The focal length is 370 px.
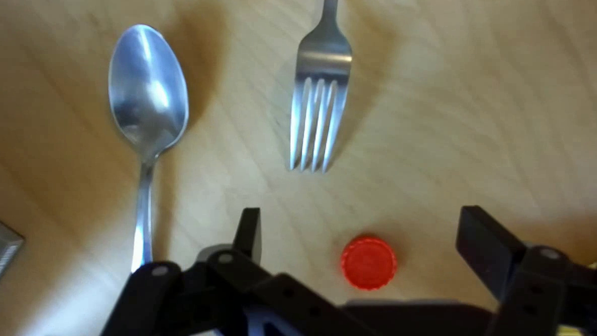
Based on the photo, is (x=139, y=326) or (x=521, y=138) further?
(x=521, y=138)

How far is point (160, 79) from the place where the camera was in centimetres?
19.5

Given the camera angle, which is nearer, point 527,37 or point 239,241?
point 239,241

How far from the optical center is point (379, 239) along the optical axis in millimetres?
215

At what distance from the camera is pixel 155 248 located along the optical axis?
0.22 meters

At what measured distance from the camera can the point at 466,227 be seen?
0.15 m

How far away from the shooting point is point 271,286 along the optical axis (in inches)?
3.67

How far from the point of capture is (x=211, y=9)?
0.20 m

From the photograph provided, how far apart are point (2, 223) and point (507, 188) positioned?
29.8 cm

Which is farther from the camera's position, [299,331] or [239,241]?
[239,241]

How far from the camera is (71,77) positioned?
210 millimetres

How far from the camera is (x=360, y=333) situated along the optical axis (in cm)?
7.5

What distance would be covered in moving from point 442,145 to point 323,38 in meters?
0.09

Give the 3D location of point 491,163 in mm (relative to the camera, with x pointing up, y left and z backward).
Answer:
(2, -109, -211)

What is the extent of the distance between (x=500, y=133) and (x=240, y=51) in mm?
152

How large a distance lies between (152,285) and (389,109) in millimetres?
156

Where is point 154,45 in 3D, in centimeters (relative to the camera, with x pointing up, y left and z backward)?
(6.2, 7.2, -18.6)
